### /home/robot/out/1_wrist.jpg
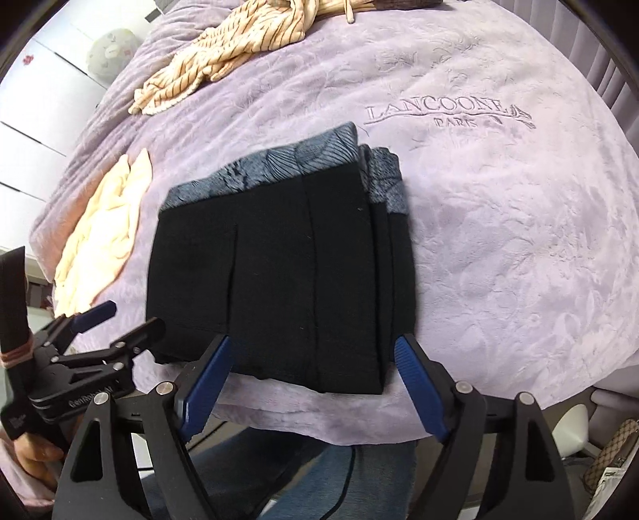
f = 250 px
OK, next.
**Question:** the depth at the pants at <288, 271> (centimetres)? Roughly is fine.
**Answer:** about 19 cm

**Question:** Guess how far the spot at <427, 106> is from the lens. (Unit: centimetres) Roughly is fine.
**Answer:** about 24 cm

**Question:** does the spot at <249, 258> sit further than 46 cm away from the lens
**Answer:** no

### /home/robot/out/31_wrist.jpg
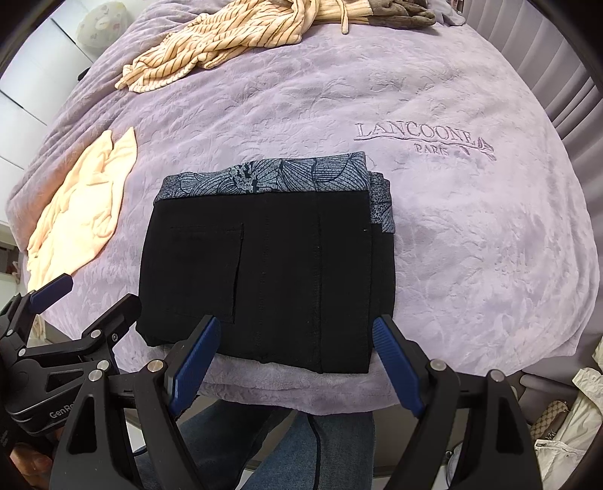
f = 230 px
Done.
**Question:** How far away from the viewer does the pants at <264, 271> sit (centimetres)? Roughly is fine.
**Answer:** about 21 cm

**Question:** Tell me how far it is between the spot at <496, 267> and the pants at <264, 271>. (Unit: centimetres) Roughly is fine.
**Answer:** about 28 cm

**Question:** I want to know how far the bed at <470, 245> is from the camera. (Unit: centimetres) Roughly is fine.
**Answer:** about 22 cm

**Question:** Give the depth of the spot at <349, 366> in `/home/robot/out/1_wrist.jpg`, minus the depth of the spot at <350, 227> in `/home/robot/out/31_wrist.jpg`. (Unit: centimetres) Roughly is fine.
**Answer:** -3 cm

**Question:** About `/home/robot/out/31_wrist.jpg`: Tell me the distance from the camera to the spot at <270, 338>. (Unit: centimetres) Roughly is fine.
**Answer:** about 21 cm

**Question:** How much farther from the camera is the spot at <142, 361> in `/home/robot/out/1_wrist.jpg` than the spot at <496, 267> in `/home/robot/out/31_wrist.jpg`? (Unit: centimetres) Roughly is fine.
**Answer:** 9 cm

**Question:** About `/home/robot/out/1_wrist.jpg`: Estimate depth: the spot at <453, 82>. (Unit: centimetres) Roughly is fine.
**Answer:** about 23 cm

